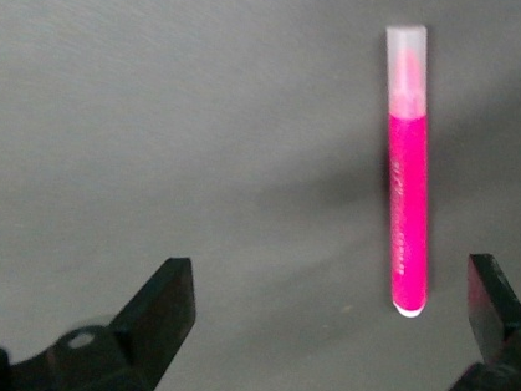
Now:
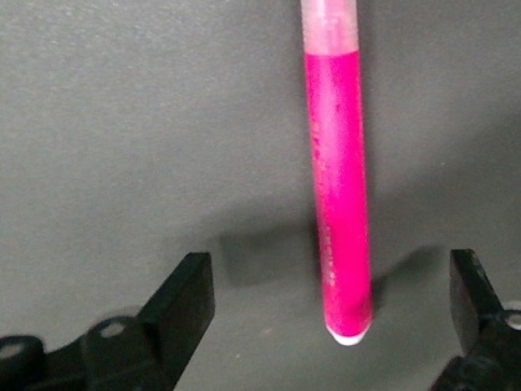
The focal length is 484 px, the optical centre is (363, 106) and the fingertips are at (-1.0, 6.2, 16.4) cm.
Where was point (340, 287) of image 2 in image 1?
[407, 274]
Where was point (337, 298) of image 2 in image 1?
[405, 282]
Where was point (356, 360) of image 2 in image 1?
[418, 327]
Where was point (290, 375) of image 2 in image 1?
[365, 339]
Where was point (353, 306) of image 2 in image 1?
[415, 290]
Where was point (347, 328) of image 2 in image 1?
[410, 304]
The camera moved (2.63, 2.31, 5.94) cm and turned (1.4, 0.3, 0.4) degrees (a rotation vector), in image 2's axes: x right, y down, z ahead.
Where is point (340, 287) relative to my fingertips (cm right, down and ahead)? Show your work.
In image 1: (407, 274)
Lens distortion: small
Without the rotation = (407, 274) rotated by (-1.4, -0.3, -0.4) degrees = (406, 287)
Disparity in x = 406 - 340 = 66 px
Pixels from centre = 406 - 363 = 43 px
Depth = (focal length * move right - pixels from centre * move ahead) / disparity = (484 * 2.63 - 43 * 5.94) / 66 = (1272.92 - 255.42) / 66 = 1017.5 / 66 = 15.4 cm
Right of the camera = (x - centre x) * depth / focal length = (340 - 363) * 15.4 / 484 = -0.7 cm
Down from the camera = (y - centre y) * depth / focal length = (287 - 106) * 15.4 / 484 = 5.8 cm
Offset = (right, down, depth) - fingertips = (-0.7, 5.8, 15.4) - (-1.0, 6.2, 16.4) = (0.3, -0.4, -1.0) cm
Is that point where the fingertips would close? yes
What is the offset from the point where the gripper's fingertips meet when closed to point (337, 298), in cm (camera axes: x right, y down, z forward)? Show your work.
In image 1: (405, 282)
Lens distortion: small
Without the rotation = (405, 282) rotated by (-1.4, -0.3, -0.4) degrees = (404, 295)
Disparity in x = 404 - 337 = 67 px
Pixels from centre = 404 - 363 = 41 px
Depth = (focal length * move right - pixels from centre * move ahead) / disparity = (484 * 2.63 - 41 * 5.94) / 67 = (1272.92 - 243.54) / 67 = 1029.38 / 67 = 15.4 cm
Right of the camera = (x - centre x) * depth / focal length = (337 - 363) * 15.4 / 484 = -0.8 cm
Down from the camera = (y - centre y) * depth / focal length = (298 - 106) * 15.4 / 484 = 6.1 cm
Offset = (right, down, depth) - fingertips = (-0.8, 6.1, 15.4) - (-1.0, 6.2, 16.4) = (0.2, -0.1, -1.0) cm
Is that point where the fingertips would close? yes
